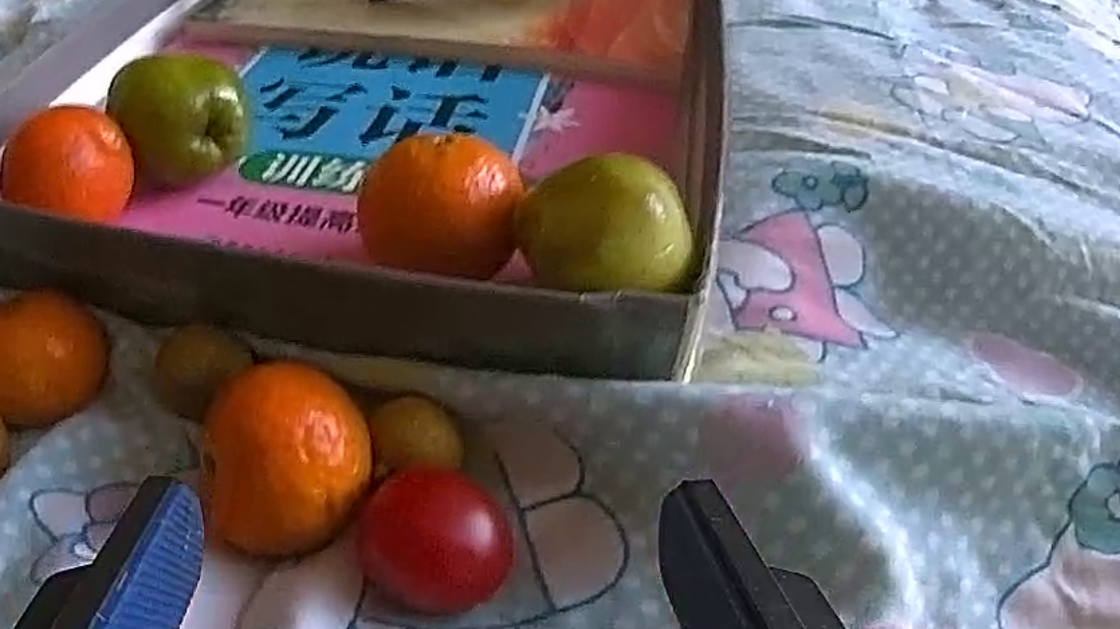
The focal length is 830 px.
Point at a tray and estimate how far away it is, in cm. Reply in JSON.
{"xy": [158, 280], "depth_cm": 19.2}
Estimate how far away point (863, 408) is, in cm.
14.8
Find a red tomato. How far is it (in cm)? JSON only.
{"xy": [435, 541], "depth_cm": 15.2}
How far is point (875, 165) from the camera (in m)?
0.23
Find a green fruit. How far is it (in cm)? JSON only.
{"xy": [605, 220], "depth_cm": 16.6}
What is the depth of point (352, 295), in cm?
17.5
